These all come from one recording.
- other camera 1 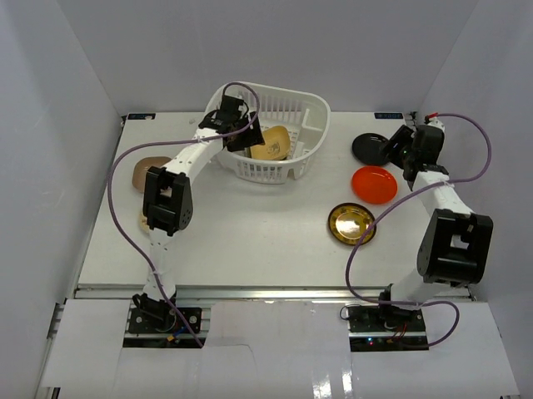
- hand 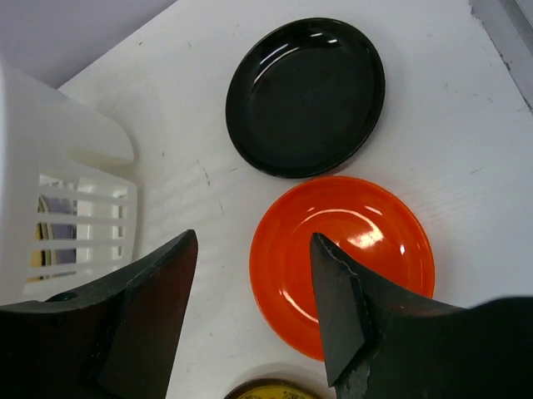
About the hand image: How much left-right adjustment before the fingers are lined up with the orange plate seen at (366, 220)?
8.8cm right
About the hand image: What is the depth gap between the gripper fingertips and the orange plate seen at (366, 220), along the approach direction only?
7.8cm
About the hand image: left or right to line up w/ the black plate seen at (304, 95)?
Right
